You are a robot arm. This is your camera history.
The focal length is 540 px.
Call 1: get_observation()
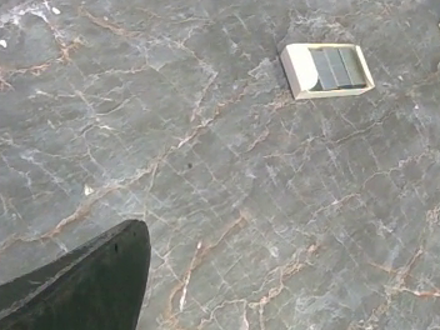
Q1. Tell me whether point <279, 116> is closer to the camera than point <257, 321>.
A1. No.

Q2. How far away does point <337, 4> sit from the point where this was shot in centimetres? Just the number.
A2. 37

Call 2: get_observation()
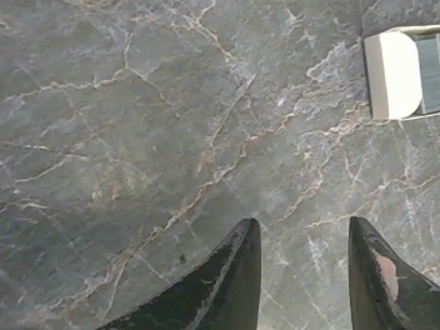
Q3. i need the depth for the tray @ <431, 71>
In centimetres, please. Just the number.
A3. 19

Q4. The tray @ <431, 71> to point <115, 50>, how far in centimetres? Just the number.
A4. 11

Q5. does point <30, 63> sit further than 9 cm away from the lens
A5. Yes.

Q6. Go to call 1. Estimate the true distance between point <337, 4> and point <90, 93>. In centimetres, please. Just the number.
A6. 20

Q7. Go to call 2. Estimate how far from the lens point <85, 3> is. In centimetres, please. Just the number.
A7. 15

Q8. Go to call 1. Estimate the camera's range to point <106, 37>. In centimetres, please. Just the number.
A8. 28

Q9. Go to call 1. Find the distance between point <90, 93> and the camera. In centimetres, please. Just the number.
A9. 26

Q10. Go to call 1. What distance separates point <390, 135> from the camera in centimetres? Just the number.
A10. 35

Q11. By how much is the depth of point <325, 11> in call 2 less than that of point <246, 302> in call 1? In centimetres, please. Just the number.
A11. 8

